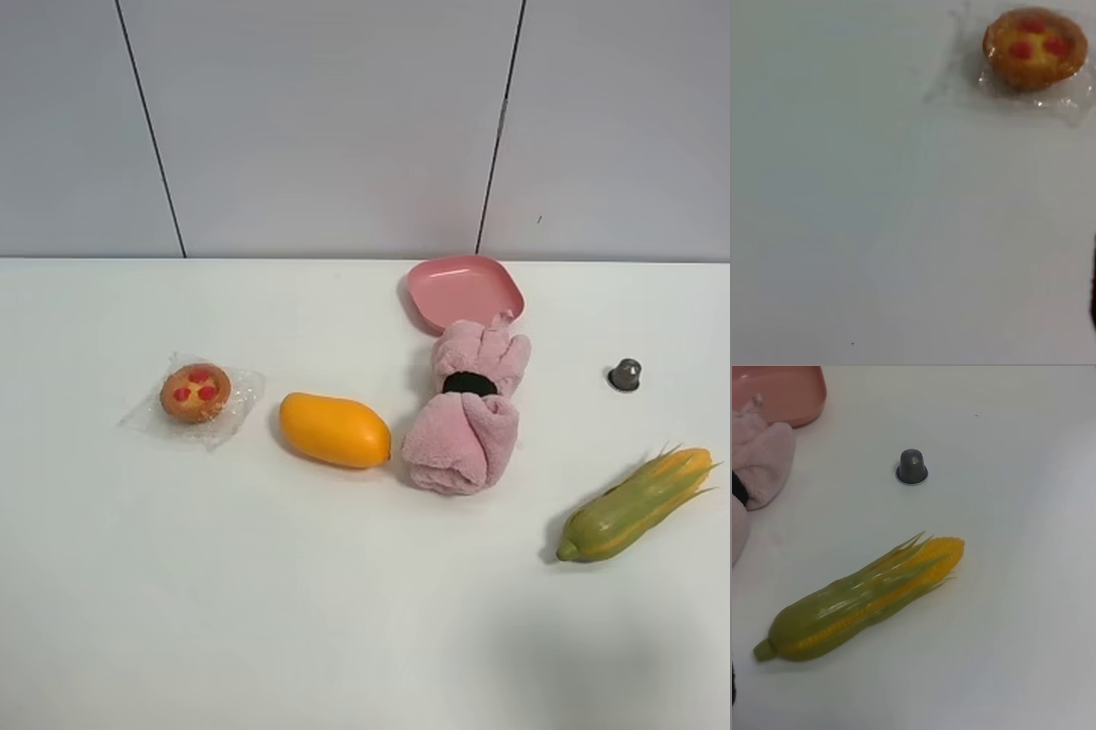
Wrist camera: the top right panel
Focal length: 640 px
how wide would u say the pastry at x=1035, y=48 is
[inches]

Around 2.9 in, I'd say.

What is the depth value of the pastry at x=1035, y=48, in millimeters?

476 mm.

